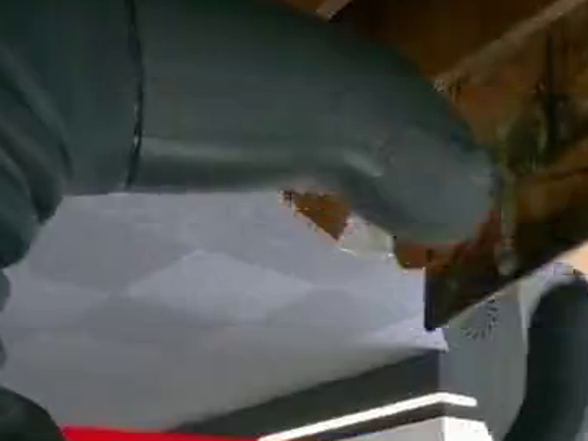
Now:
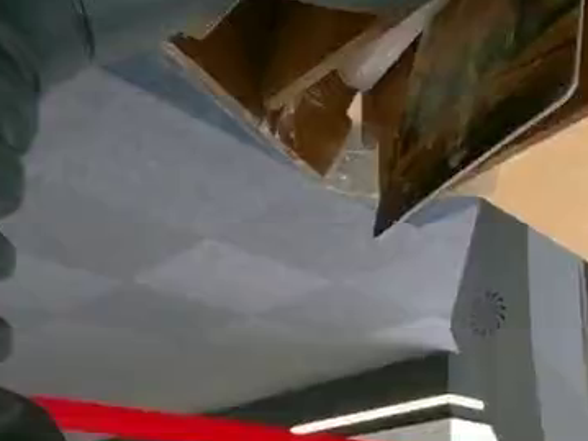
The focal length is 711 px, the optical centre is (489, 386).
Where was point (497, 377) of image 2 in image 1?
[490, 379]
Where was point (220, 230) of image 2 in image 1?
[204, 239]
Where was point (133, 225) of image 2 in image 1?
[116, 237]
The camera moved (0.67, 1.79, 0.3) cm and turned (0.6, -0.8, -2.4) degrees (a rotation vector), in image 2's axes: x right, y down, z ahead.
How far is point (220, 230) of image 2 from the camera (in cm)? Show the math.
In image 1: (204, 239)
Lens distortion: small
Without the rotation = (204, 239) rotated by (-0.6, 0.8, 2.4) degrees = (222, 236)
Shift in y = 236 − 230 = 6 px, too small to triangulate
Depth ≈ 212.4 cm
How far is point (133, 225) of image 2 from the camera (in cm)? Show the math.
In image 1: (116, 237)
Lens distortion: small
Without the rotation = (116, 237) rotated by (-0.6, 0.8, 2.4) degrees = (136, 231)
Shift in y = 231 − 225 = 6 px, too small to triangulate
Depth ≈ 206.9 cm
